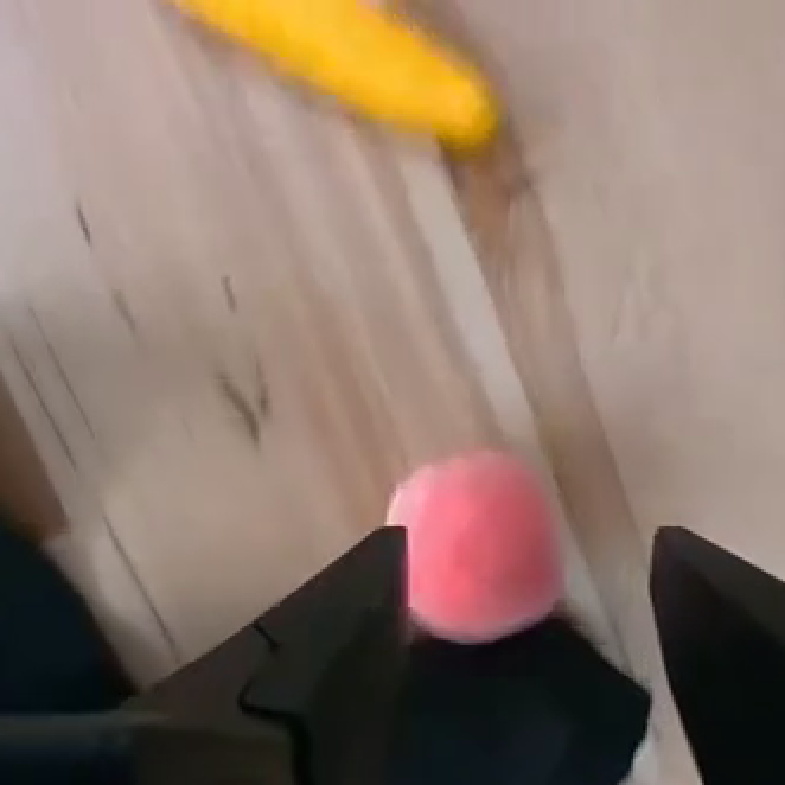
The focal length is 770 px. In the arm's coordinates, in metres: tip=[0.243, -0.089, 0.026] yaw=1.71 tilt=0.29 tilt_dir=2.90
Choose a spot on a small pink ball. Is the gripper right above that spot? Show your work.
Small pink ball: pixel (475, 546)
Where the gripper would land: (512, 525)
Error right in the picture ≈ -0.006 m
Error up in the picture ≈ -0.003 m
Picture right, in the arm's axes = (cos(yaw), sin(yaw)) = (cos(1.71), sin(1.71)) = (-0.139, 0.990)
Picture up, in the arm's axes = (-sin(yaw), cos(yaw)) = (-0.990, -0.139)
Move = error right * picture right + error up * picture up = -0.006 * (-0.139, 0.990) + (-0.003) * (-0.990, -0.139) = (0.004, -0.006) m
Target = tip + move = (0.243, -0.089) + (0.004, -0.006) = (0.247, -0.095) m
Distance to move = sqrt(0.004^2 + (-0.006)^2) = 0.007 m
Lined up (within 0.02 m)? 0.007 < 0.02, so yes
